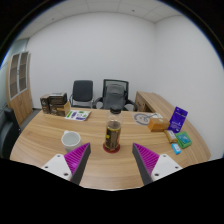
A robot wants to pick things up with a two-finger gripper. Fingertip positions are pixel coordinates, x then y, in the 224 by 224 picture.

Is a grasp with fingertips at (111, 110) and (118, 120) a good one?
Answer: Yes

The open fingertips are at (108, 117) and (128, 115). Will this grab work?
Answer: No

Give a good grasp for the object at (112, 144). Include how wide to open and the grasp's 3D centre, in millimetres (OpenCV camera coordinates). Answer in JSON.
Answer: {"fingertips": [[105, 115], [125, 114]], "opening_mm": 78, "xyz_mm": [12, 13, 327]}

